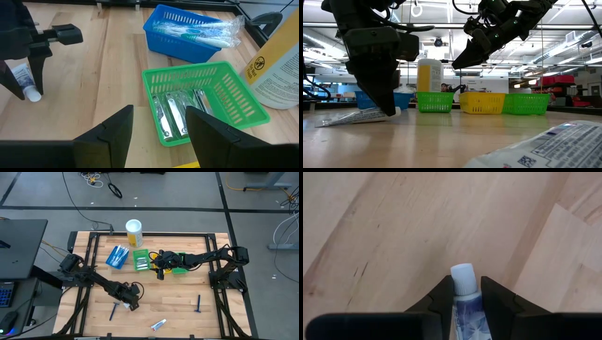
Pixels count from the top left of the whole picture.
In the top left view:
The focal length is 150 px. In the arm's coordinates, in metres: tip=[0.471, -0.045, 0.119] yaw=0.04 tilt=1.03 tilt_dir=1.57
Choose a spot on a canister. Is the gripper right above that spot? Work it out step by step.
Canister: pixel (280, 70)
Going straight down, the gripper lands at: (148, 154)
Gap right in the image ≈ 0.193 m
Gap up in the image ≈ 0.105 m
Image right, in the arm's axes = (cos(yaw), sin(yaw)) = (cos(0.04), sin(0.04)) = (0.999, 0.040)
Image up, in the arm's axes = (-sin(yaw), cos(yaw)) = (-0.040, 0.999)
Move = gap right × image right + gap up × image up = 0.193 × (0.999, 0.040) + 0.105 × (-0.040, 0.999) = (0.189, 0.113) m
Target = tip + move = (0.471, -0.045) + (0.189, 0.113) = (0.660, 0.068) m
Length of the move = √(0.189² + 0.113²) = 0.220 m
Lined up (within 0.02 m)? 0.220 ≥ 0.02, so no
